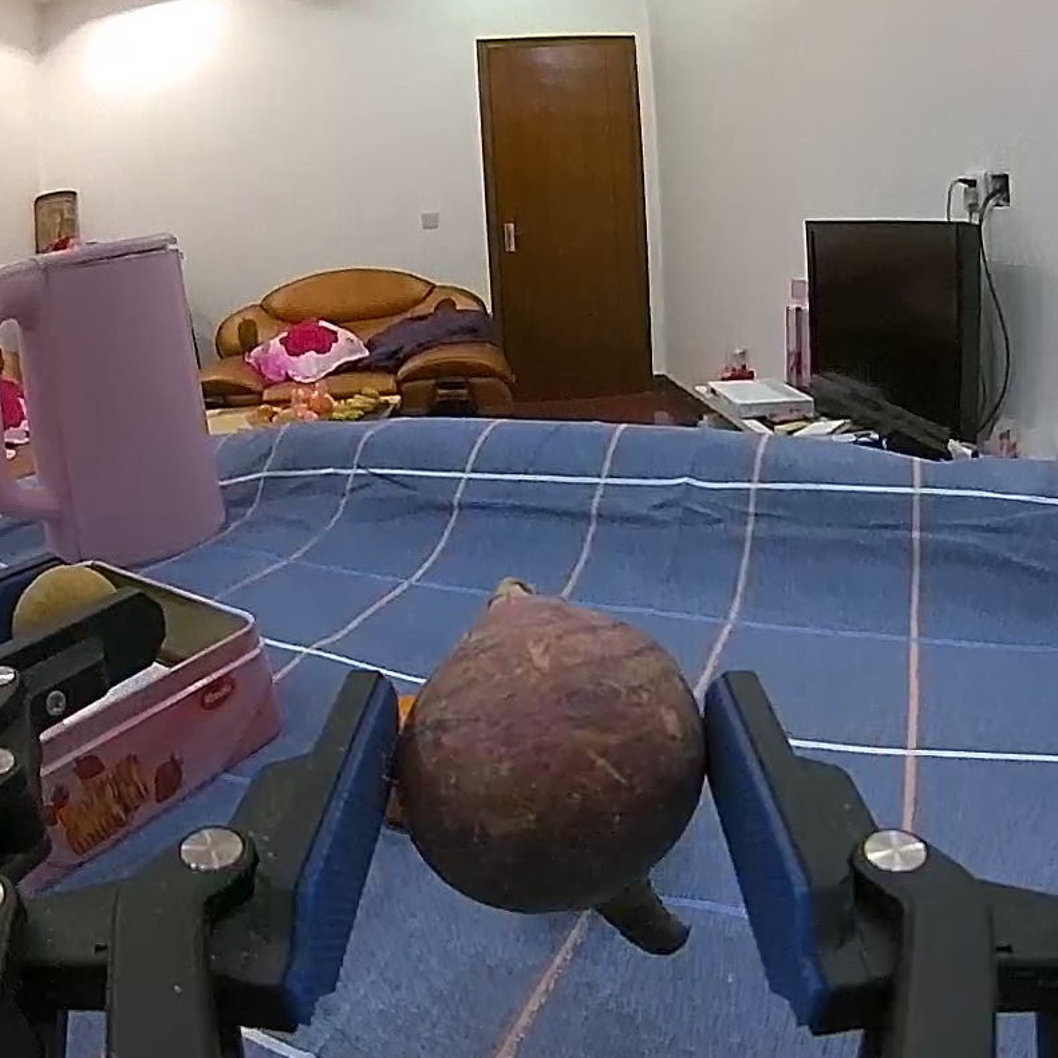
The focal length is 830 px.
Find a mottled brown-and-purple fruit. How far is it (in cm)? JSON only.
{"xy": [553, 749], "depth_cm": 9.9}
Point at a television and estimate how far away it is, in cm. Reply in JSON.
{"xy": [896, 289], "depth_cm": 171.1}
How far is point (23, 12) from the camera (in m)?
3.504
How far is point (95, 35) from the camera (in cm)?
375.9
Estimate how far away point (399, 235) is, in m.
4.288
